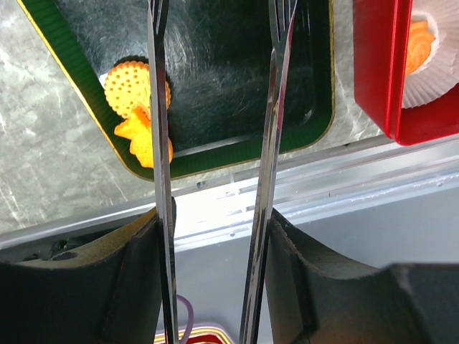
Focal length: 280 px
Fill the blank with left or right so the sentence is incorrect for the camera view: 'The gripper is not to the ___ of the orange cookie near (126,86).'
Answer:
Right.
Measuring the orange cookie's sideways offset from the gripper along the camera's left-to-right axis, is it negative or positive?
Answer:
Negative.
